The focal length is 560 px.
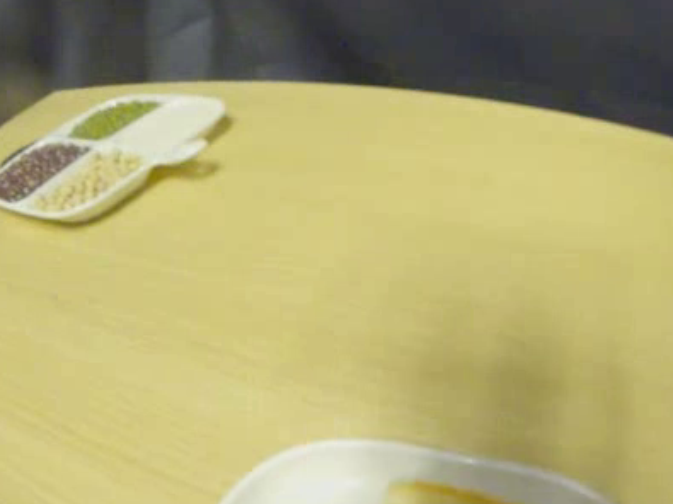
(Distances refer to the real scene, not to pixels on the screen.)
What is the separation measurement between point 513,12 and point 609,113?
0.547ft

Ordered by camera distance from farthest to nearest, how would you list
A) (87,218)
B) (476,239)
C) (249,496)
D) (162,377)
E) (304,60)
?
(304,60) → (87,218) → (476,239) → (162,377) → (249,496)

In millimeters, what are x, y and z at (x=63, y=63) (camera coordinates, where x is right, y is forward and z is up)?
(-338, 592, 282)

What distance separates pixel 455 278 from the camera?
21.4cm

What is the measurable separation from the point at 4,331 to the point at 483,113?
0.292 m

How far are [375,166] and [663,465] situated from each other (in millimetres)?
208

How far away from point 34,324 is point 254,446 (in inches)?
5.21

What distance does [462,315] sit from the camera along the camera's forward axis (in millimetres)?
198

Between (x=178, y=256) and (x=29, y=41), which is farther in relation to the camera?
(x=29, y=41)

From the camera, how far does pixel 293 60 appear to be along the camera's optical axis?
0.710 m

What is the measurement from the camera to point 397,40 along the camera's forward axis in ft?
2.061

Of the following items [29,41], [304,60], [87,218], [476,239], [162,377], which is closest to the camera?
[162,377]

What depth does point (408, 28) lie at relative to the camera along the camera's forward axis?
0.612m

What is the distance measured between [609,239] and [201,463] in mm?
194

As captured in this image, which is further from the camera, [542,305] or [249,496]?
[542,305]

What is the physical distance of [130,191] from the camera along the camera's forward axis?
0.987 ft

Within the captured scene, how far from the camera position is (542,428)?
15.7 centimetres

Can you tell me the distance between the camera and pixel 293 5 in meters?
0.652

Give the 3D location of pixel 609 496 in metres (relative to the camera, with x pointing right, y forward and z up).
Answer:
(0.079, 0.134, -0.080)

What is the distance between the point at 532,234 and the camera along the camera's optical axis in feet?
0.757

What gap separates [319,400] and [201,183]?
16.8cm

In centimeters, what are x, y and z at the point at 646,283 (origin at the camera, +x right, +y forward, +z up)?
(12.5, 20.3, -1.0)

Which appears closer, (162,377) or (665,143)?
(162,377)
